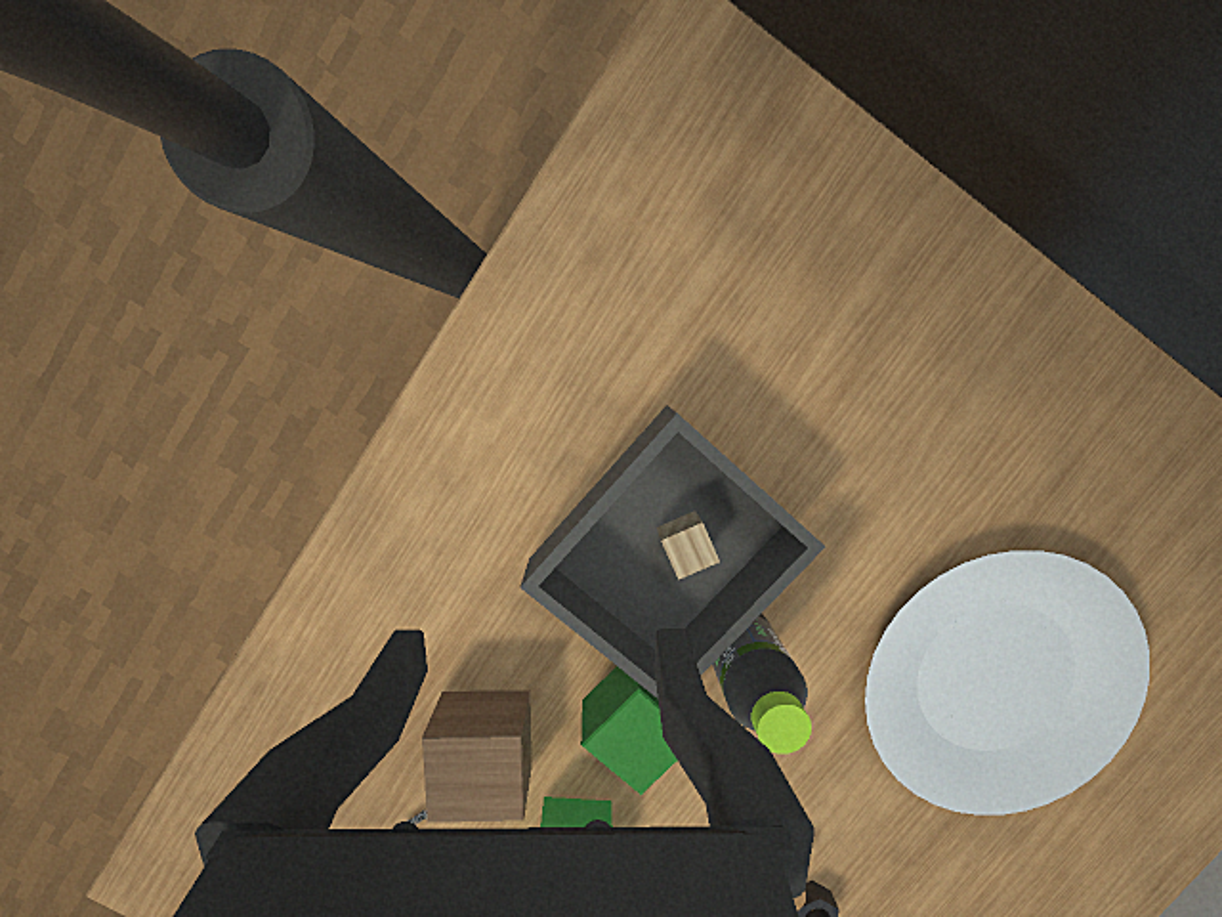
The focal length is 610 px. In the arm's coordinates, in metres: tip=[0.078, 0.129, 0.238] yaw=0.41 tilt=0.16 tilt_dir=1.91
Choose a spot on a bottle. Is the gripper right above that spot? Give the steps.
Bottle: at (764, 688)
Spot straight below the gripper: (571, 478)
Offset right in the picture ≈ 0.114 m
Offset up in the picture ≈ -0.103 m
Picture right, in the arm's axes = (cos(yaw), sin(yaw)) = (cos(0.41), sin(0.41)) = (0.917, 0.399)
Picture up, in the arm's axes = (-sin(yaw), cos(yaw)) = (-0.399, 0.917)
Move = offset right × picture right + offset up × picture up = 0.114 × (0.917, 0.399) + (-0.103) × (-0.399, 0.917) = (0.146, -0.049) m
Goal = tip + move = (0.078, 0.129) + (0.146, -0.049) = (0.224, 0.080) m
Distance to move = √(0.146² + (-0.049)²) = 0.154 m
Lined up (within 0.02 m)? 0.154 ≥ 0.02, so no
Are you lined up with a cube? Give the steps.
Cube: at (688, 545)
Spot straight below the gripper: (571, 478)
Offset right in the picture ≈ 0.077 m
Offset up in the picture ≈ -0.038 m
Picture right, in the arm's axes = (cos(yaw), sin(yaw)) = (cos(0.41), sin(0.41)) = (0.917, 0.399)
Picture up, in the arm's axes = (-sin(yaw), cos(yaw)) = (-0.399, 0.917)
Move = offset right × picture right + offset up × picture up = 0.077 × (0.917, 0.399) + (-0.038) × (-0.399, 0.917) = (0.086, -0.004) m
Goal = tip + move = (0.078, 0.129) + (0.086, -0.004) = (0.164, 0.125) m
Distance to move = √(0.086² + (-0.004)²) = 0.086 m
Lined up (within 0.02 m)? 0.086 ≥ 0.02, so no
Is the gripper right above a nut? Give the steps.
Nut: at (818, 900)
Spot straight below the gripper: (571, 478)
Offset right in the picture ≈ 0.189 m
Offset up in the picture ≈ -0.326 m
Picture right, in the arm's axes = (cos(yaw), sin(yaw)) = (cos(0.41), sin(0.41)) = (0.917, 0.399)
Picture up, in the arm's axes = (-sin(yaw), cos(yaw)) = (-0.399, 0.917)
Move = offset right × picture right + offset up × picture up = 0.189 × (0.917, 0.399) + (-0.326) × (-0.399, 0.917) = (0.303, -0.224) m
Goal = tip + move = (0.078, 0.129) + (0.303, -0.224) = (0.381, -0.095) m
Distance to move = √(0.303² + (-0.224)²) = 0.377 m
Lined up (within 0.02 m)? 0.377 ≥ 0.02, so no
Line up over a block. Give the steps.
Block: at (625, 730)
Spot straight below the gripper: (571, 478)
Offset right in the picture ≈ 0.037 m
Offset up in the picture ≈ -0.156 m
Picture right, in the arm's axes = (cos(yaw), sin(yaw)) = (cos(0.41), sin(0.41)) = (0.917, 0.399)
Picture up, in the arm's axes = (-sin(yaw), cos(yaw)) = (-0.399, 0.917)
Move = offset right × picture right + offset up × picture up = 0.037 × (0.917, 0.399) + (-0.156) × (-0.399, 0.917) = (0.096, -0.128) m
Goal = tip + move = (0.078, 0.129) + (0.096, -0.128) = (0.174, 0.001) m
Distance to move = √(0.096² + (-0.128)²) = 0.160 m
Already lined up (within 0.02 m)? 0.160 ≥ 0.02, so no
